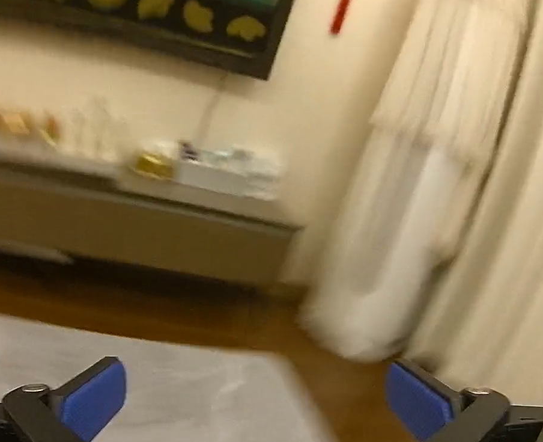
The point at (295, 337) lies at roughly 5.6 ft from the camera.
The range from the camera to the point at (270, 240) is 5.0 ft.
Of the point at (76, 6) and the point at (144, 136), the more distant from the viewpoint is the point at (144, 136).
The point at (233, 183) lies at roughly 5.6 ft from the camera.
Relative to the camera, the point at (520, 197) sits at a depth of 4.6 ft.
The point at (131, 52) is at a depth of 5.0 ft.
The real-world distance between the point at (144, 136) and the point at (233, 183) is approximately 1.3 ft.
